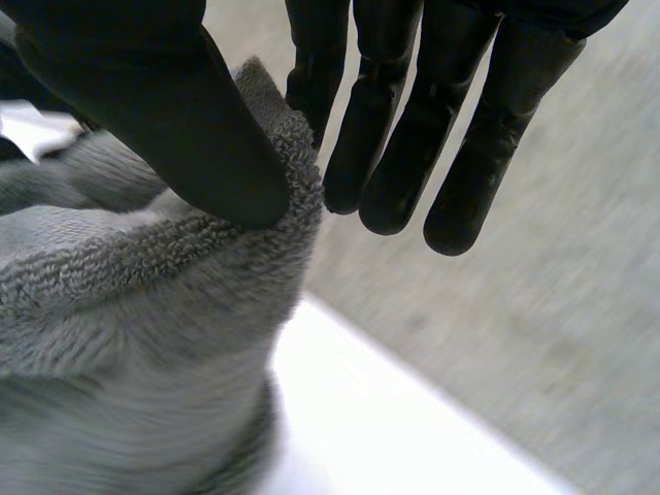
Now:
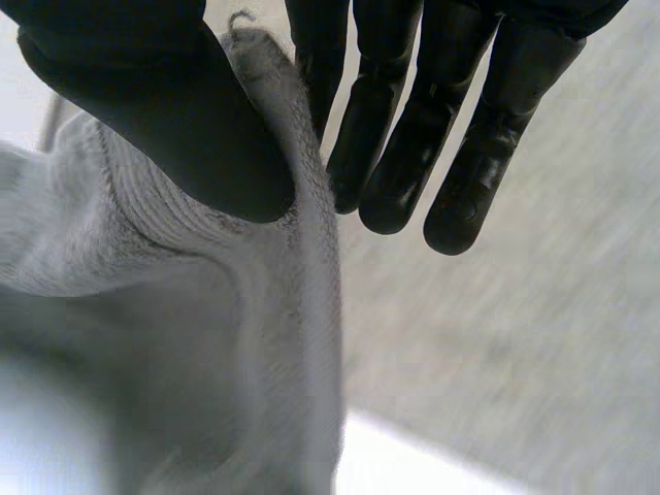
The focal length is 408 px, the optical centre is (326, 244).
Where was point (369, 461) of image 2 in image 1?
[422, 416]
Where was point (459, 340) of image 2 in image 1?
[528, 331]
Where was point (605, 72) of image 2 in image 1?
out of view
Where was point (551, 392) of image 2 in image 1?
[602, 398]
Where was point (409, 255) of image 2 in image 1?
[503, 239]
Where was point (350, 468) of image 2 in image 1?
[408, 419]
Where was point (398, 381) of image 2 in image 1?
[457, 350]
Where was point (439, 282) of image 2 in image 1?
[526, 272]
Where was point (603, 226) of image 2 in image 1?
out of view
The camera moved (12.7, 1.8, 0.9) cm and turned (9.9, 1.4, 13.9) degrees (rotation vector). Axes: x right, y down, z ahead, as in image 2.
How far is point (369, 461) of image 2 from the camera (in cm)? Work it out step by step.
In image 1: (422, 416)
Lens distortion: small
With the camera's turn undone = (422, 416) rotated by (-9.9, -1.4, -13.9) degrees = (470, 474)
Parallax in x = 470 − 369 = 101 px
Pixels from centre = 470 − 326 = 144 px
Depth = (focal length × move right − pixels from centre × move ahead) / parallax = (408 × 12.7 − 144 × 0.9) / 101 = (5181.6 − 129.6) / 101 = 5052 / 101 = 50.0 cm
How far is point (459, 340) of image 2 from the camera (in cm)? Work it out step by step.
In image 1: (528, 331)
Lens distortion: small
With the camera's turn undone = (528, 331) rotated by (-9.9, -1.4, -13.9) degrees = (548, 353)
Parallax in x = 548 − 459 = 89 px
Pixels from centre = 548 − 326 = 222 px
Depth = (focal length × move right − pixels from centre × move ahead) / parallax = (408 × 12.7 − 222 × 0.9) / 89 = (5181.6 − 199.8) / 89 = 4981.8 / 89 = 56.0 cm
